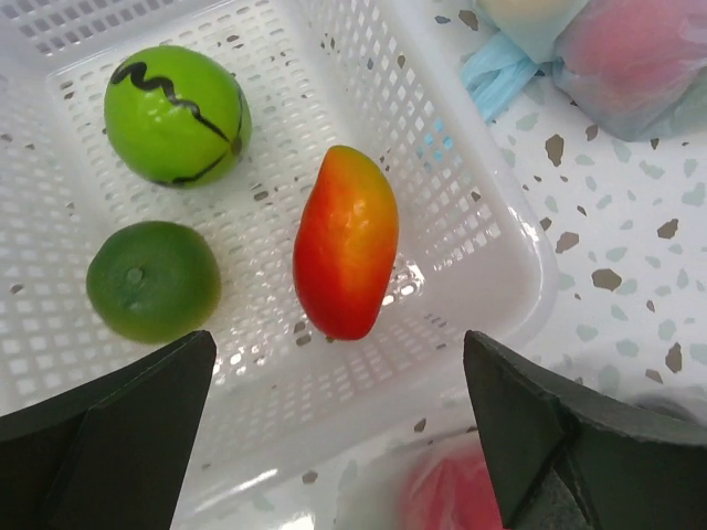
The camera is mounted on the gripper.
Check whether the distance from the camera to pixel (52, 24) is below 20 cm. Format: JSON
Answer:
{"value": false}
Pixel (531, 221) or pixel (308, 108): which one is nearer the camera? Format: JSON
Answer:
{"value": "pixel (531, 221)"}
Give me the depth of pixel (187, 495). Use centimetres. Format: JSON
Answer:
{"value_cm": 18.0}
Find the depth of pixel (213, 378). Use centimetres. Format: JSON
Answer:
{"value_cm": 28.7}
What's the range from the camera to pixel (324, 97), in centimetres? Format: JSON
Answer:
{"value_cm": 31.8}
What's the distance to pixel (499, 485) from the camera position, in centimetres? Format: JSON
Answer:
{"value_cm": 11.2}
